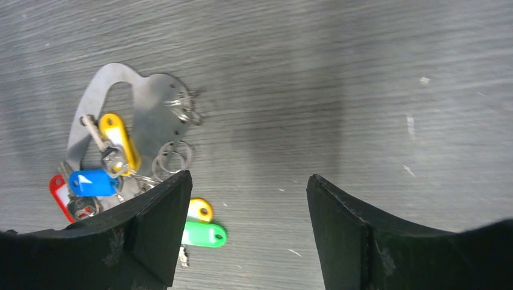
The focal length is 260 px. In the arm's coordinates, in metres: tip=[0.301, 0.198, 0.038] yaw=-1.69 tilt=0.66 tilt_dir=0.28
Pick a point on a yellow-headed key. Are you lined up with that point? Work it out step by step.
Yellow-headed key: pixel (112, 130)
Spot straight below the gripper: (260, 164)
Error right in the picture: about -0.115 m
Error up in the picture: about 0.017 m
Picture right, in the arm's axes = (cos(yaw), sin(yaw)) = (cos(-1.69), sin(-1.69)) = (-0.119, -0.993)
Picture up, in the arm's axes = (-sin(yaw), cos(yaw)) = (0.993, -0.119)
Move = error right * picture right + error up * picture up = -0.115 * (-0.119, -0.993) + 0.017 * (0.993, -0.119) = (0.031, 0.112) m
Target = tip + move = (0.301, 0.198) + (0.031, 0.112) = (0.332, 0.310) m
Distance to move = sqrt(0.031^2 + 0.112^2) = 0.116 m
Lined up (within 0.02 m)? 0.116 >= 0.02, so no
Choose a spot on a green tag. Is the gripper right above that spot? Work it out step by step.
Green tag: pixel (204, 235)
Spot straight below the gripper: (260, 164)
Error right in the picture: about -0.044 m
Error up in the picture: about -0.062 m
Picture right, in the arm's axes = (cos(yaw), sin(yaw)) = (cos(-1.69), sin(-1.69)) = (-0.119, -0.993)
Picture up, in the arm's axes = (-sin(yaw), cos(yaw)) = (0.993, -0.119)
Move = error right * picture right + error up * picture up = -0.044 * (-0.119, -0.993) + (-0.062) * (0.993, -0.119) = (-0.056, 0.051) m
Target = tip + move = (0.301, 0.198) + (-0.056, 0.051) = (0.245, 0.249) m
Distance to move = sqrt((-0.056)^2 + 0.051^2) = 0.076 m
Lined up (within 0.02 m)? 0.076 >= 0.02, so no
